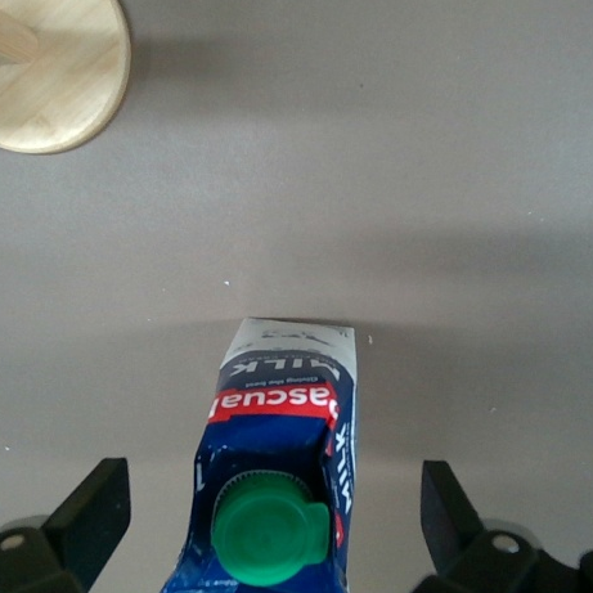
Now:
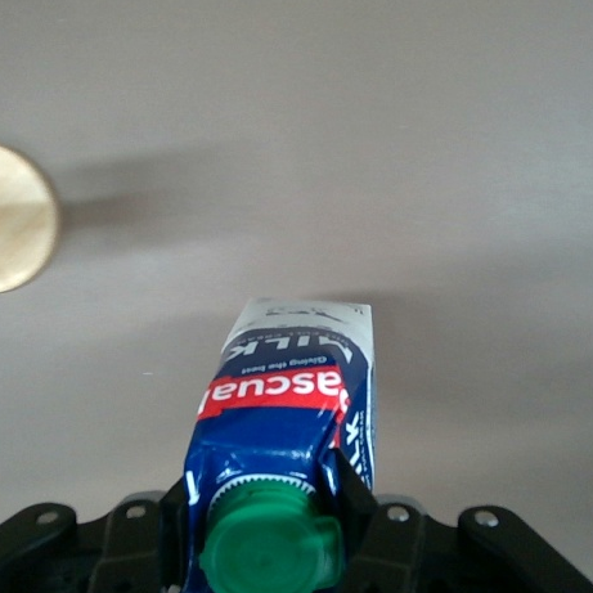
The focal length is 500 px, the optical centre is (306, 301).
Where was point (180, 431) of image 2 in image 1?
hidden
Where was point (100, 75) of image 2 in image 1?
out of view
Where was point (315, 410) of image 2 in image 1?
moved
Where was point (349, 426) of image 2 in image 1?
moved
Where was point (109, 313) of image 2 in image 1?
[185, 196]
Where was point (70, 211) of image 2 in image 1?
[146, 51]
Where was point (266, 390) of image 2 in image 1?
moved
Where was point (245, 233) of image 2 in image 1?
[375, 109]
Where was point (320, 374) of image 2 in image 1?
moved
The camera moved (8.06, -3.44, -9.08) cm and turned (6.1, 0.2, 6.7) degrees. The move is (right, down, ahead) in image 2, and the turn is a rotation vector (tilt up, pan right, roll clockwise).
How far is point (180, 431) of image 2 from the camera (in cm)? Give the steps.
Match in image 1: hidden, so can't triangulate
Estimated depth ≈ 43.1 cm
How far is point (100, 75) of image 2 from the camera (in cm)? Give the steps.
Match in image 1: out of view, so can't triangulate
Estimated depth ≈ 40.5 cm
